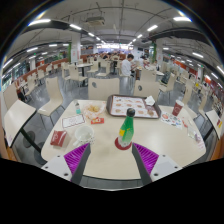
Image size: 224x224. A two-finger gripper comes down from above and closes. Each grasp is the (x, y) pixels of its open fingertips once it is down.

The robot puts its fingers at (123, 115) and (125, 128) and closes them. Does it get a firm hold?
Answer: No

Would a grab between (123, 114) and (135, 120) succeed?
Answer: Yes

